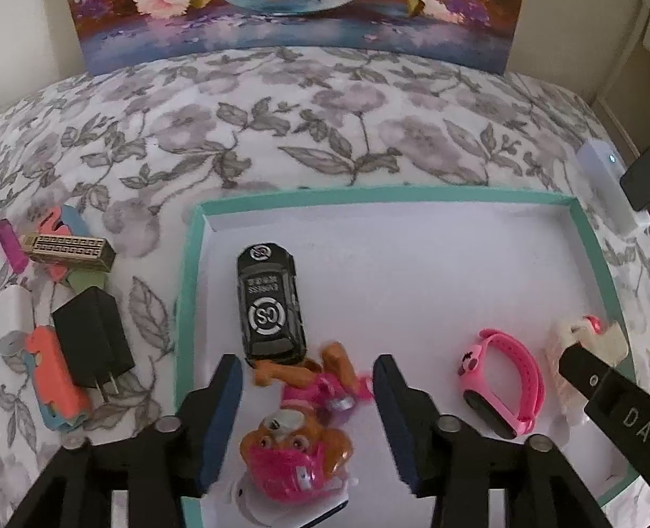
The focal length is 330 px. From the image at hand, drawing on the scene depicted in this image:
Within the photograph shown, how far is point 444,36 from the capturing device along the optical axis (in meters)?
0.313

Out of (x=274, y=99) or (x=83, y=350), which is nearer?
(x=83, y=350)

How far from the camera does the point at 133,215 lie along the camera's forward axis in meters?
0.219

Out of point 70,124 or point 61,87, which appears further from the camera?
point 61,87

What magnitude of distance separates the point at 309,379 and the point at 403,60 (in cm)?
36.9

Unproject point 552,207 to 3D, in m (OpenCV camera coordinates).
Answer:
(0.187, -0.048, 0.218)

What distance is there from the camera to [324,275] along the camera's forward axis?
199 mm

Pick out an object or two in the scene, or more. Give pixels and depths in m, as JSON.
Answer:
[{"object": "flowered bedspread", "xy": [307, 127], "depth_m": 0.263}]

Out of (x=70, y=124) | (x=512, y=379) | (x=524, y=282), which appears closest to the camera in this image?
(x=512, y=379)

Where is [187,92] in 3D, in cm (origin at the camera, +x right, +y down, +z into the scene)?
(-14.2, -18.4, 29.0)

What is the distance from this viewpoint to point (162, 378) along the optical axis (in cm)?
16.8

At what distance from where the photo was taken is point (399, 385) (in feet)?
0.317

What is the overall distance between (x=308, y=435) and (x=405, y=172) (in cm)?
20.2

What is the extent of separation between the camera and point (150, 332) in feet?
0.593

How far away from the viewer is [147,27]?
29.6cm

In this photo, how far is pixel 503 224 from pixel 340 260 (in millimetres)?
132

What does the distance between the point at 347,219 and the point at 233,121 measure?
14.6 centimetres

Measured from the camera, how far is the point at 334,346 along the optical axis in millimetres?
157
